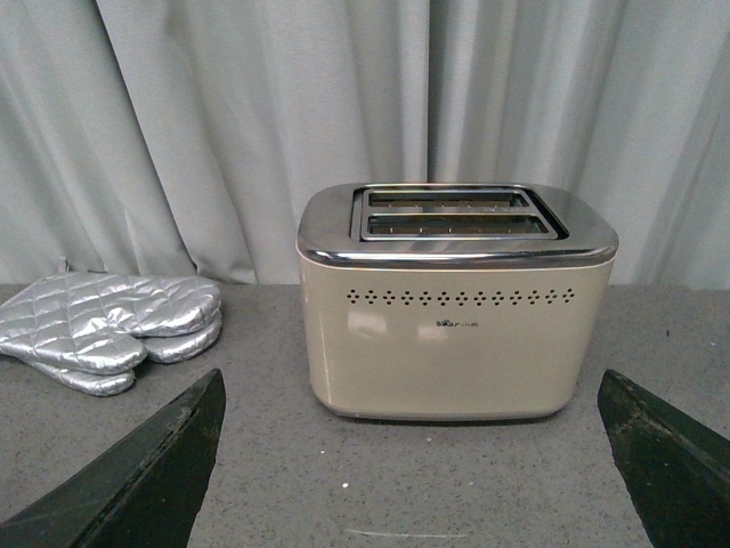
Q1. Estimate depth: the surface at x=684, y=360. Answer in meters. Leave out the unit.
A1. 0.493

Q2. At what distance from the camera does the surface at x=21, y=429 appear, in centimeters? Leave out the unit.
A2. 42.6

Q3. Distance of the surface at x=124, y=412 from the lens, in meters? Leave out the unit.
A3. 0.442

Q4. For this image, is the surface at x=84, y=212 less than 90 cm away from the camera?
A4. Yes

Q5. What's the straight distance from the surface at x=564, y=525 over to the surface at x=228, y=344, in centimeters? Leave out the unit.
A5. 37.9

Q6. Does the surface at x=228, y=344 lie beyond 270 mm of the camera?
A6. Yes

